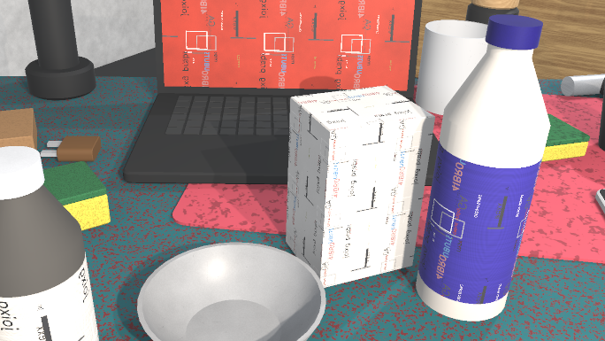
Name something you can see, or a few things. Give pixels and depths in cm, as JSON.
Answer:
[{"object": "bottle", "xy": [30, 282], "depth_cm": 28.2}, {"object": "laptop", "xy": [268, 54], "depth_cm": 72.8}]

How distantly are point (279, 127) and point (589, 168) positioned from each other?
327 mm

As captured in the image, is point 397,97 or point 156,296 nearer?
point 156,296

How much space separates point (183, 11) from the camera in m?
0.707

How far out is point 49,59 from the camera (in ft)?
2.393

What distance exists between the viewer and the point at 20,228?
0.278 metres

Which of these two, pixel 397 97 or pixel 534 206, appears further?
pixel 534 206

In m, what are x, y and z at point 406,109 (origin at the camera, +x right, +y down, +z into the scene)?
(0.071, -0.042, 0.411)

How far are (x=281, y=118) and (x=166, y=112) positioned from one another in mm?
132

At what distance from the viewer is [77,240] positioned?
30.0 cm

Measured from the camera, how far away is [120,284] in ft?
1.410

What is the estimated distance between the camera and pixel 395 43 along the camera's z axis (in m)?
0.733

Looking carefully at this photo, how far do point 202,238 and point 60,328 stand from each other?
0.190m

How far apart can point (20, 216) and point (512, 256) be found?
29.6cm

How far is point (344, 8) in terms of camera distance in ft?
2.350

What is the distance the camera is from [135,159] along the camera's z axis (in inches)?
22.59

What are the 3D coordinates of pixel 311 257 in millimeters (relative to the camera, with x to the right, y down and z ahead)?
(7, 63, 434)
